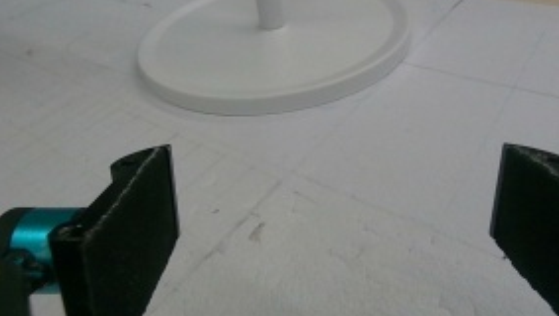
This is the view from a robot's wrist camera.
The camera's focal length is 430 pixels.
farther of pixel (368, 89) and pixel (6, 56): pixel (6, 56)
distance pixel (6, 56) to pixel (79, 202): 23.8 centimetres
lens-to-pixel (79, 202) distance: 21.7 centimetres
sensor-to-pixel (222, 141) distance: 24.1 centimetres
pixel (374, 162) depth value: 21.1 centimetres
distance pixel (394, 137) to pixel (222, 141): 9.4 centimetres
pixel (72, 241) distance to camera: 6.6 centimetres
